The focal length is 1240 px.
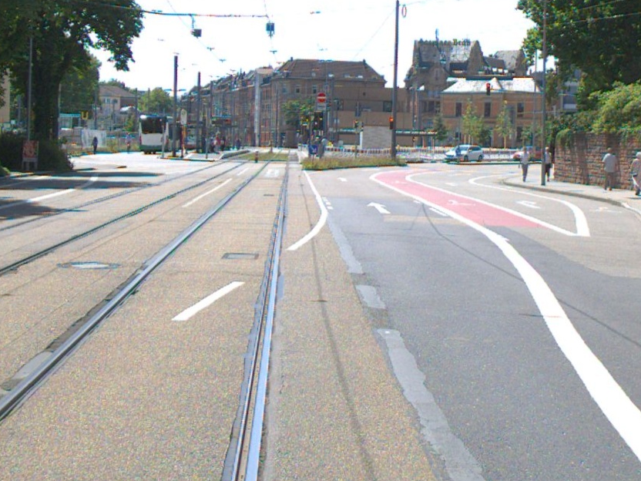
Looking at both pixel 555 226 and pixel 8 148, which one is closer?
pixel 555 226

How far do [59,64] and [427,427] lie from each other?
55392 millimetres

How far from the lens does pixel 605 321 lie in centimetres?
1200

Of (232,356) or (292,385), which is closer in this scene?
(292,385)

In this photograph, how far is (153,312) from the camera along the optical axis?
10.9 metres

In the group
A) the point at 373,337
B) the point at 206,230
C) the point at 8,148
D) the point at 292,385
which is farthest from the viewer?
the point at 8,148

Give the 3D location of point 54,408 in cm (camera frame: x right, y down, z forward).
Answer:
(-147, 88, 704)

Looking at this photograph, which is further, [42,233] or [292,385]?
[42,233]

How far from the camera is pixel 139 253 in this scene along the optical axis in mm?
16086

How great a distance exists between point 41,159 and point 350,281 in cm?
4480

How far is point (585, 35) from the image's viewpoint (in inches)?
2333

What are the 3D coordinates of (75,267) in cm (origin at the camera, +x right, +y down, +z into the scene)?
(-278, 28, 1429)

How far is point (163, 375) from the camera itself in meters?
8.14

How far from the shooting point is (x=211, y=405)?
721 cm

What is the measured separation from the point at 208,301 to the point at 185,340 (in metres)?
2.11

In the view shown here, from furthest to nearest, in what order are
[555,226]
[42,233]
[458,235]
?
[555,226], [458,235], [42,233]

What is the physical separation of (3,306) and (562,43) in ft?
171

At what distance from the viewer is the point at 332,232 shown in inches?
836

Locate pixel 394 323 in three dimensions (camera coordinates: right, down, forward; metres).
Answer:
(0.65, 0.69, 10.89)

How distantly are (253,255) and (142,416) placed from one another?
9.57 meters

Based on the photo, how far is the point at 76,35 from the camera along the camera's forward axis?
59508 millimetres

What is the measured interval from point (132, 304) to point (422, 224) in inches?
557

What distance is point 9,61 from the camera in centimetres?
4764
